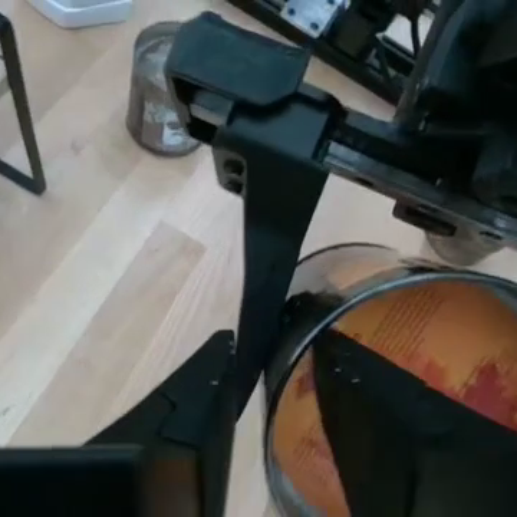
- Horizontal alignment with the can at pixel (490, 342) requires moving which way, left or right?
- Right
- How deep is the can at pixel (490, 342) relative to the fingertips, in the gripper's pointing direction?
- 0.7 centimetres
